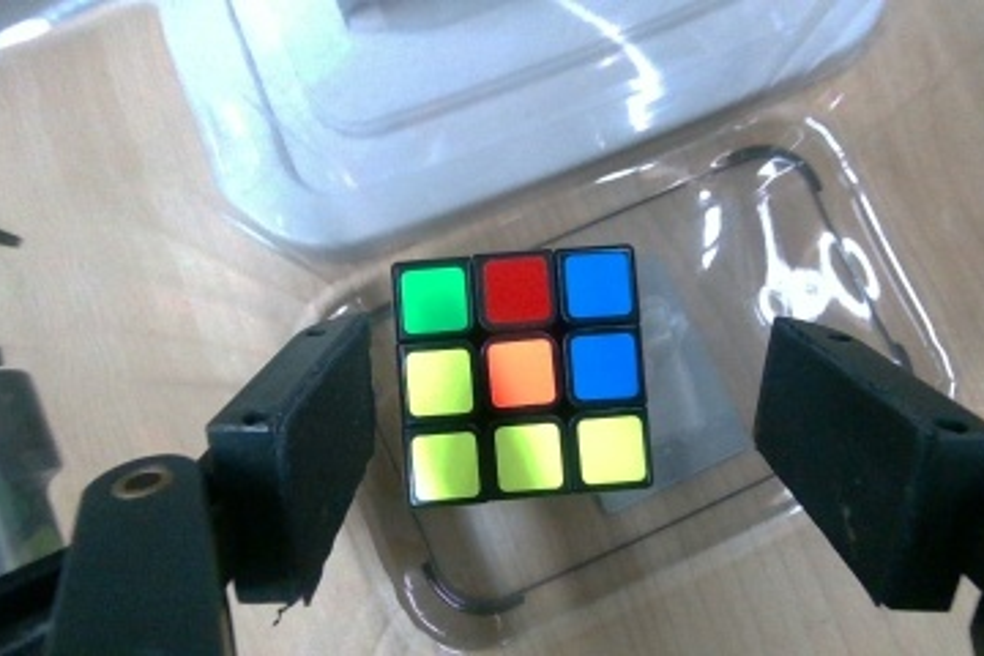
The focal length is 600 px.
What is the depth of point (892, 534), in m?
0.074
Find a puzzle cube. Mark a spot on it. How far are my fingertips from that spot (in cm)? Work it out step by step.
Where the fingertips would meet: pixel (554, 362), depth ≈ 11.2 cm
Puzzle cube: pixel (520, 373), depth ≈ 12.9 cm
Ahead = object depth − fingertip depth = 12.9 − 11.2 = 1.7 cm
Right of the fingertips ≈ -0.6 cm
Down from the fingertips ≈ 0.3 cm
Distance = √(ahead² + right² + down²) = √(1.7² + (-0.6)² + 0.3²) = 1.8 cm
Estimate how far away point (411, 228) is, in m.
0.200
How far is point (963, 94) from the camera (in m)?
0.209
